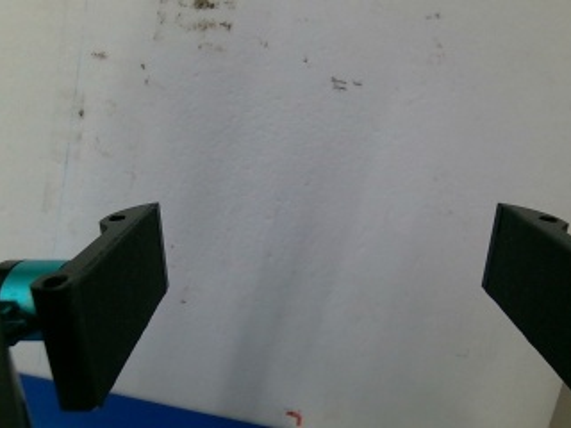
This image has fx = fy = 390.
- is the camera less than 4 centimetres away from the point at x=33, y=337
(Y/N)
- N
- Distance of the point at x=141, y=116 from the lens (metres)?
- 0.205 metres or so.
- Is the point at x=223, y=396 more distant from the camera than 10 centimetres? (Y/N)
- Y
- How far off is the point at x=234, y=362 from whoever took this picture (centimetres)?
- The depth is 21.8 centimetres.
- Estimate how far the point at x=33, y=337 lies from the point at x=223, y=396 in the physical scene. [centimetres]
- Around 17.1 centimetres, point to point.
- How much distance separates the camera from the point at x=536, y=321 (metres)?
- The depth is 0.086 metres.
